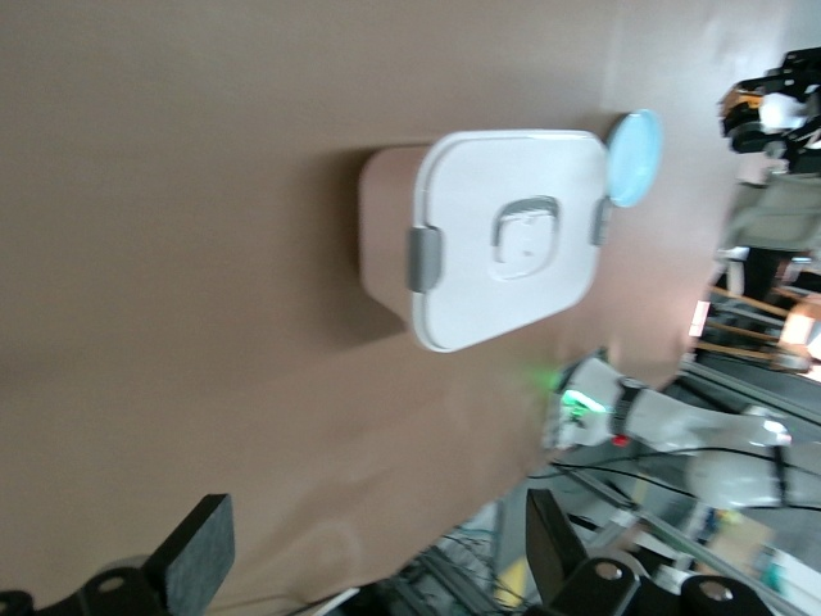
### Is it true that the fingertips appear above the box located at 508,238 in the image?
No.

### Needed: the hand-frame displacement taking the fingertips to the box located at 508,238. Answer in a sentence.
For the tool tip to get to the box located at 508,238, move it 11.6cm right, 11.2cm up and 41.2cm forward.

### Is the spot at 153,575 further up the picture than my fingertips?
No.

